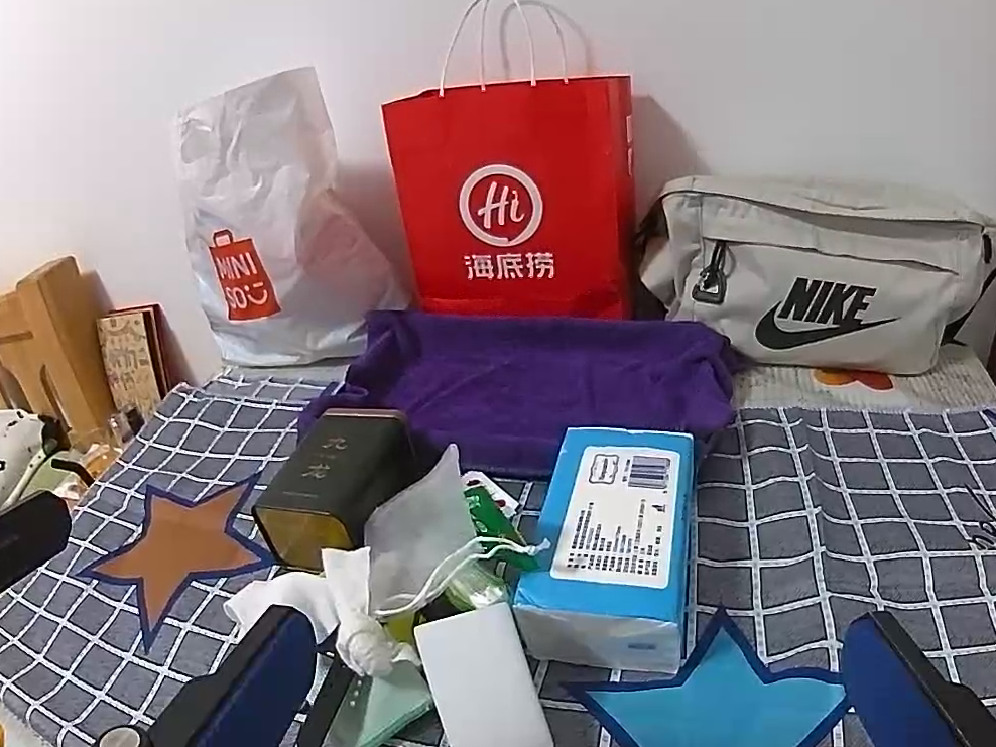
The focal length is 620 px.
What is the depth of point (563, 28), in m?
0.568
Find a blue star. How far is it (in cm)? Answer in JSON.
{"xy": [716, 742], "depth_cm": 29.3}
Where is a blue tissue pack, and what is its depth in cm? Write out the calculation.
Location: (604, 601)
Opposite edges: (550, 545), (689, 554)
Size in the image = √((689 - 550)² + (554 - 545)²) = 139 px
Real size ≈ 7.8 cm
Depth = focal length · real size / size in the image = 620 · 7.8 / 139 = 34.8 cm
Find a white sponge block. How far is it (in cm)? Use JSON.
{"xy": [475, 664], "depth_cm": 29.1}
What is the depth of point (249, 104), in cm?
46.3
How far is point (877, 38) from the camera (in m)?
0.514
